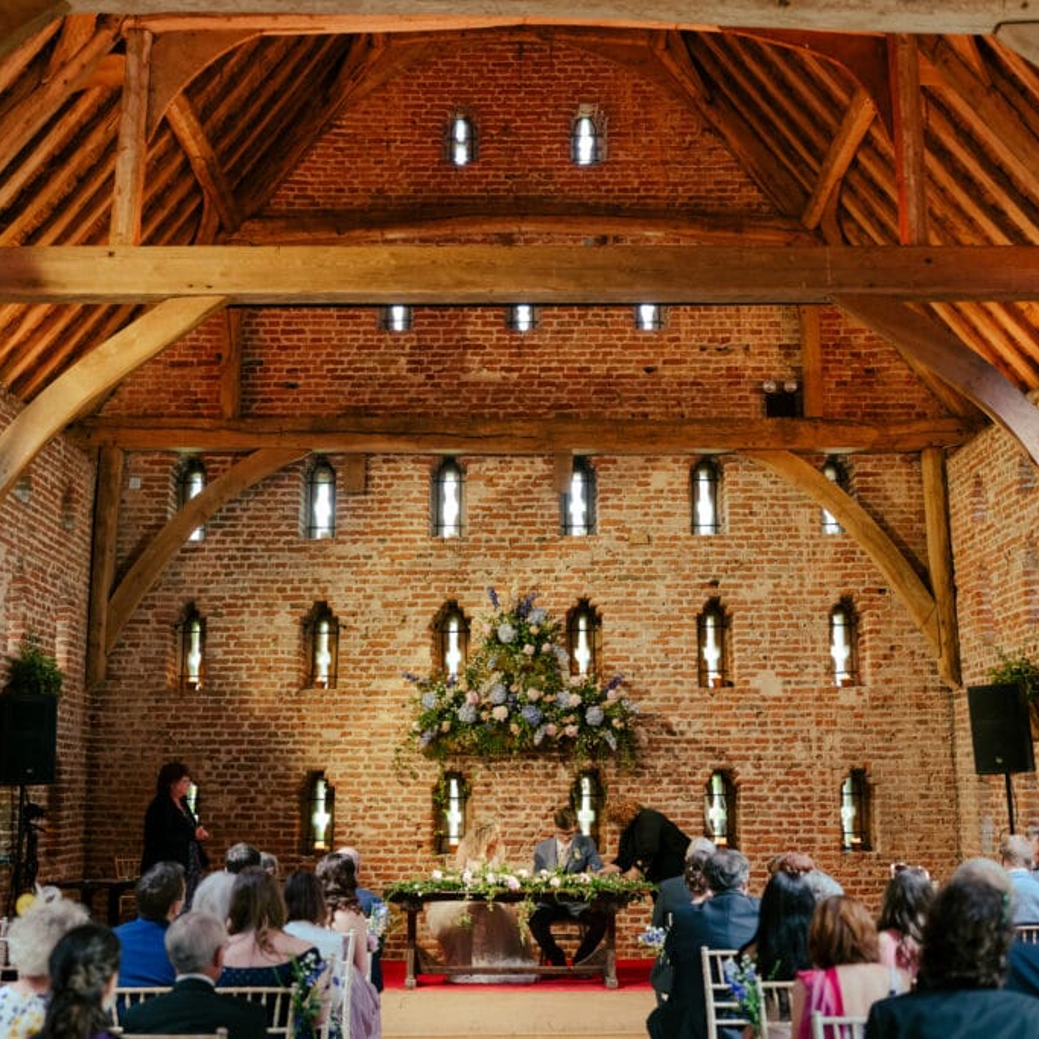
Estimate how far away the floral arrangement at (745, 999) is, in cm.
450.0
